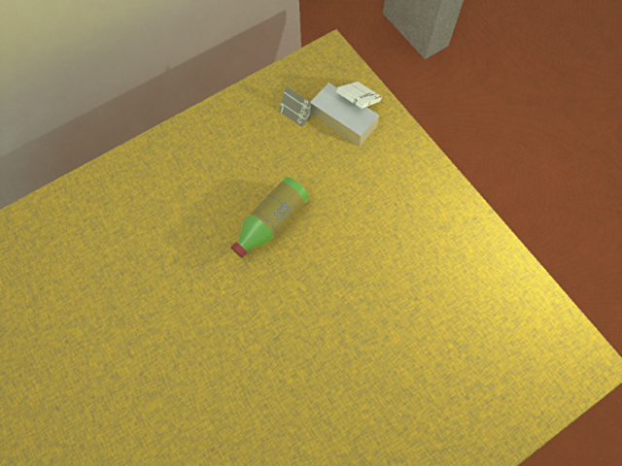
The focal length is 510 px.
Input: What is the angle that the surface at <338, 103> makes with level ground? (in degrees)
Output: roughly 0 deg
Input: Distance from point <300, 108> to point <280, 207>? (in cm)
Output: roughly 24.0 centimeters
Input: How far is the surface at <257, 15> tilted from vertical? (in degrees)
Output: roughly 0 deg
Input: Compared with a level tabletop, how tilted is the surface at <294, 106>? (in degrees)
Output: roughly 63 deg
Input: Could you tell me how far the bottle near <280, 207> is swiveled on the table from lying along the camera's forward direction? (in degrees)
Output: roughly 42 deg
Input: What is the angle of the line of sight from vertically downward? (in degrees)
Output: roughly 21 deg
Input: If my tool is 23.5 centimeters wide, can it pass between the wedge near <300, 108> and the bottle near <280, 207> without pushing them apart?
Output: no
